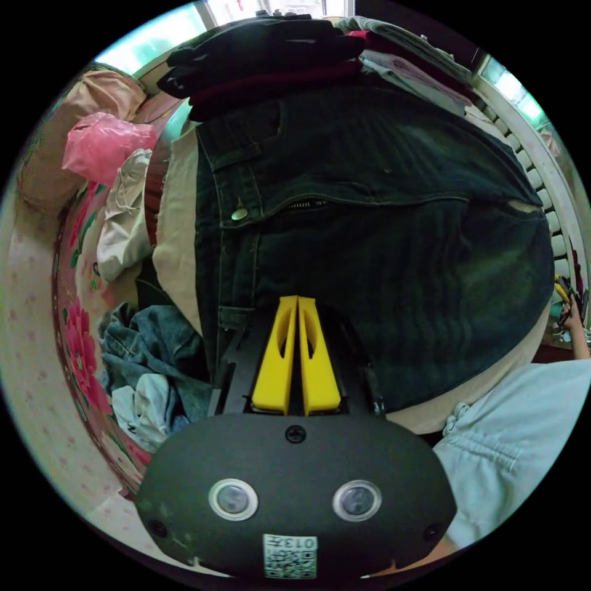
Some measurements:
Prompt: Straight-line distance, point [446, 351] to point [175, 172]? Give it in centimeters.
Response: 55.6

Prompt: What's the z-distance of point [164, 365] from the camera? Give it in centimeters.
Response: 22.6

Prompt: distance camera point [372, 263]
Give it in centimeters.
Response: 18.7

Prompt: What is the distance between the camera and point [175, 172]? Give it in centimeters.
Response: 23.2

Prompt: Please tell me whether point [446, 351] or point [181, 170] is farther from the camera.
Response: point [181, 170]

